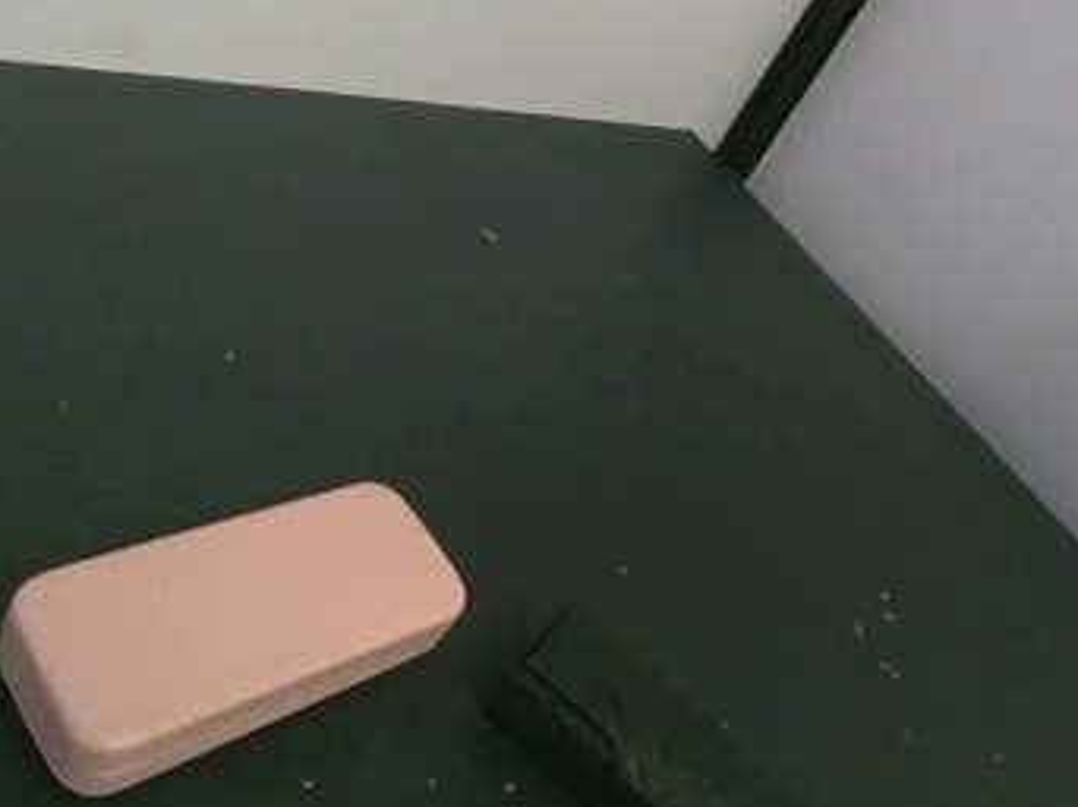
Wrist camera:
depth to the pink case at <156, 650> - 40 cm
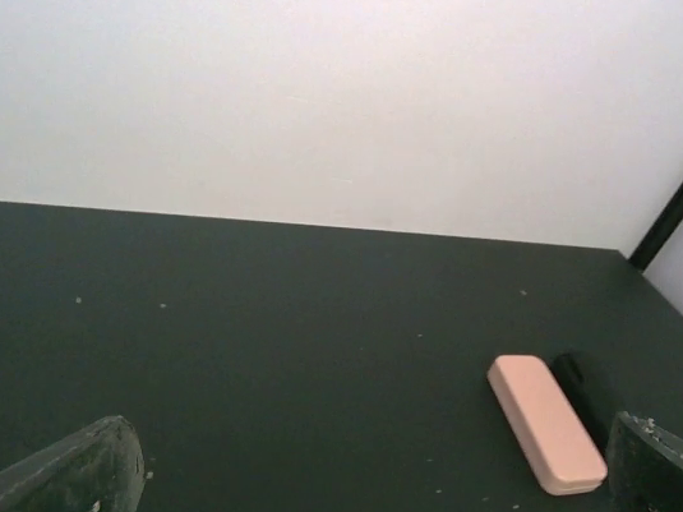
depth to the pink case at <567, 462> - 50 cm
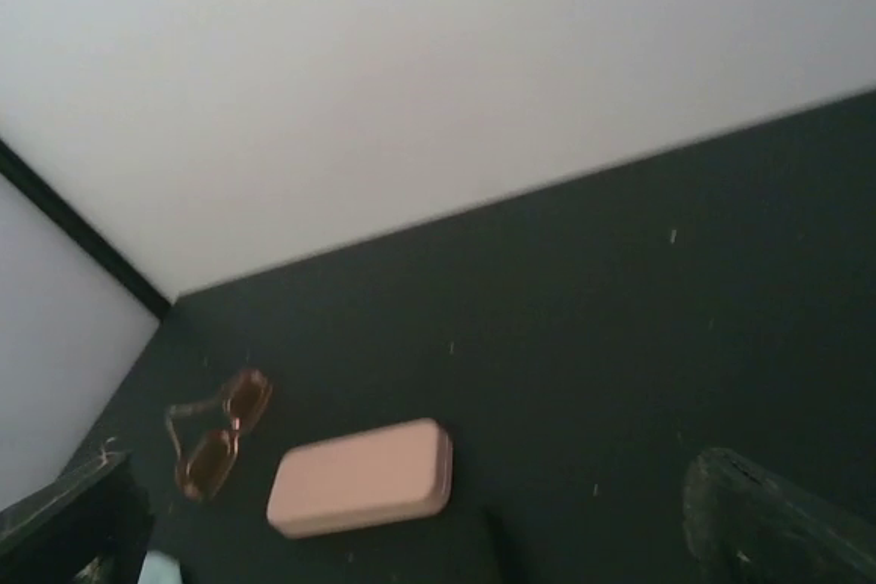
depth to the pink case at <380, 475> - 47 cm
